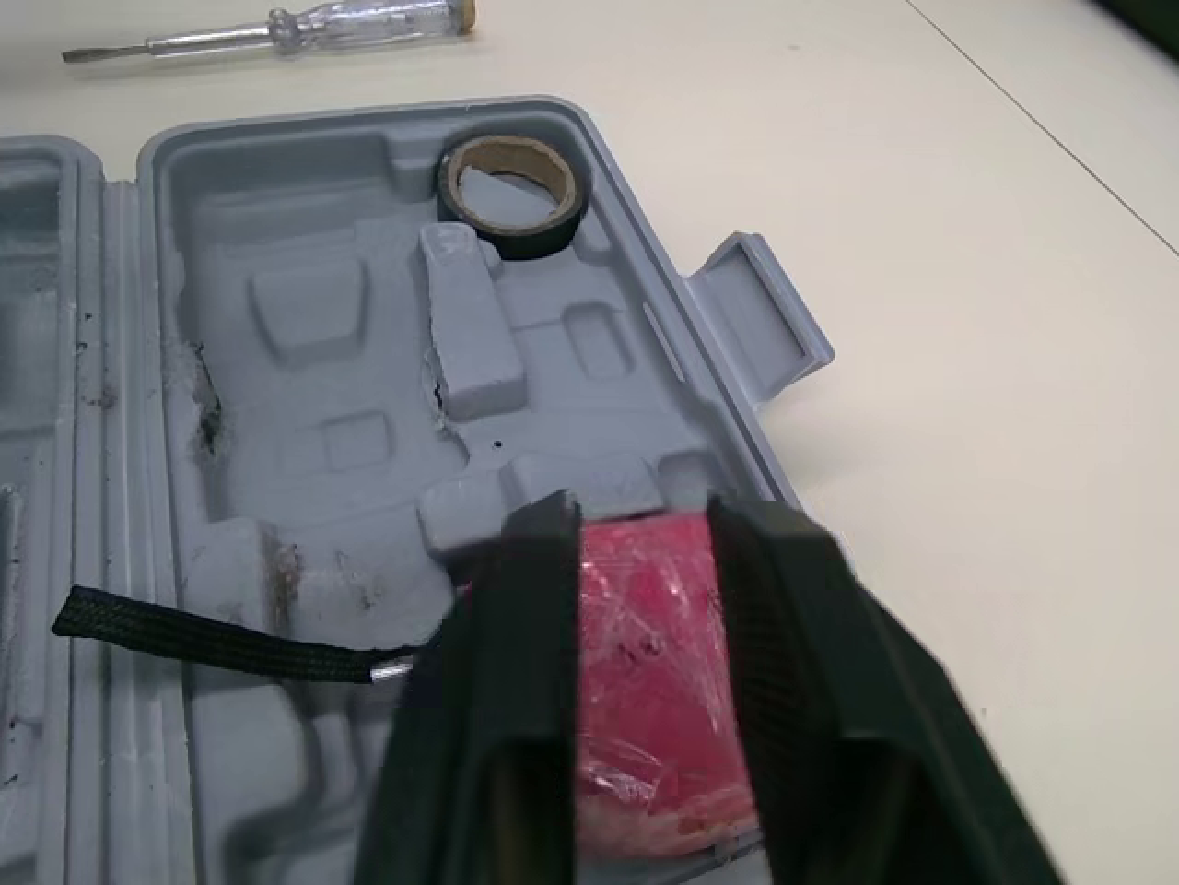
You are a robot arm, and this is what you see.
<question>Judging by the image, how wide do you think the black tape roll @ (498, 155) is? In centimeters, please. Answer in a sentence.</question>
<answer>The width of the black tape roll @ (498, 155) is 4 cm.</answer>
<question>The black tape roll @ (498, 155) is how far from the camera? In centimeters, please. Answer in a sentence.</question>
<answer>The black tape roll @ (498, 155) has a depth from the camera of 21 cm.</answer>
